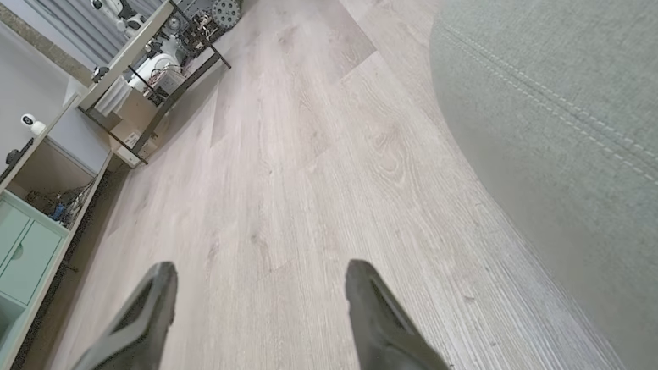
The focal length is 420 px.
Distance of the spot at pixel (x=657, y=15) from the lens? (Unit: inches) 10.4 inches
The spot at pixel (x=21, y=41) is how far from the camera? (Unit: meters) 2.793 meters
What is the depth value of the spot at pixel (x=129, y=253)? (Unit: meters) 1.590 meters
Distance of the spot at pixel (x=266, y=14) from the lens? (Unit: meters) 2.592 meters
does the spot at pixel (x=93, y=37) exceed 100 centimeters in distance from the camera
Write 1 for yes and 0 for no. 1
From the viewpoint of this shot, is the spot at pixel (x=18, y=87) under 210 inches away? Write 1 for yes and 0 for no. 1
